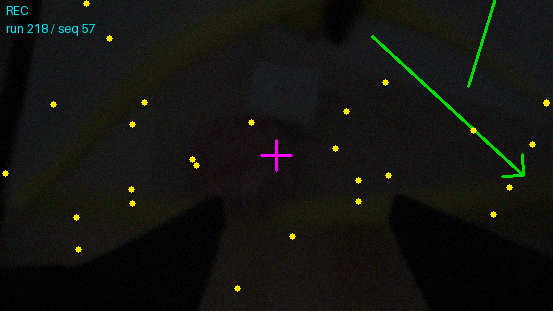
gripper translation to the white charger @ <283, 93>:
Left by 0.6 cm, up by 2.6 cm and forward by 11.6 cm
